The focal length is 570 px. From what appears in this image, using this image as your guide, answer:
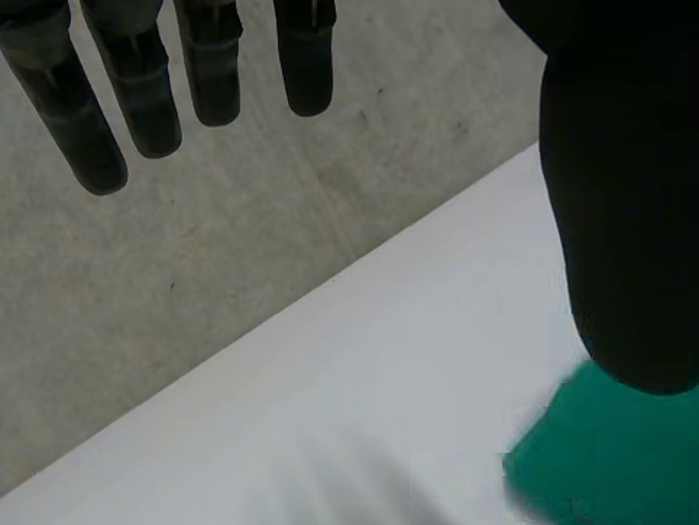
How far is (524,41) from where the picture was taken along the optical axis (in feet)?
2.578

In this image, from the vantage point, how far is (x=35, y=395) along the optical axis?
2.045 ft

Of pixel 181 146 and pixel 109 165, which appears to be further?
pixel 181 146

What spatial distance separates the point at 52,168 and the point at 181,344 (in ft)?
0.803

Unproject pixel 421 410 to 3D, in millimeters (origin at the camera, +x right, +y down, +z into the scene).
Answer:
(46, 94, 360)

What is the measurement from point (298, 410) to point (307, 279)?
292 mm

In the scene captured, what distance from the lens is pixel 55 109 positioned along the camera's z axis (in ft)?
0.438

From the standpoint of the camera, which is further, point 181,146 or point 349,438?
point 181,146

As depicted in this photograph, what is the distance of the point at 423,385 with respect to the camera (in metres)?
0.386

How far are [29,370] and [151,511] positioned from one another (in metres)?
0.299

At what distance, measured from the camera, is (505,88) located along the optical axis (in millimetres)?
783

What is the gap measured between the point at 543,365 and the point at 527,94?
554mm

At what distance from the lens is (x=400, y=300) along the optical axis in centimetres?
54.0

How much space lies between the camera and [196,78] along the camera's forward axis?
0.163m

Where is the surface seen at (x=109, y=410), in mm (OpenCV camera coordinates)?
(-287, 176, 653)

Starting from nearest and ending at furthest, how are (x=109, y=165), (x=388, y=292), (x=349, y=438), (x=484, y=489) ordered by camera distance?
(x=109, y=165), (x=484, y=489), (x=349, y=438), (x=388, y=292)

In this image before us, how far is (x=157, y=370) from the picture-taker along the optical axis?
0.668 m

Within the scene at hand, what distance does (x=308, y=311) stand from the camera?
65.0 centimetres

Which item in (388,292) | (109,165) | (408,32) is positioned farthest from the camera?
(408,32)

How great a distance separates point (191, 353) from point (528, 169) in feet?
1.527

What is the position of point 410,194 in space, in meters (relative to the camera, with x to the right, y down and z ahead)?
(0.078, -0.088, 0.754)

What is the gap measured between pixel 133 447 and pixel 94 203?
0.271 meters

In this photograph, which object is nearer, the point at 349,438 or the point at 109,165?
the point at 109,165
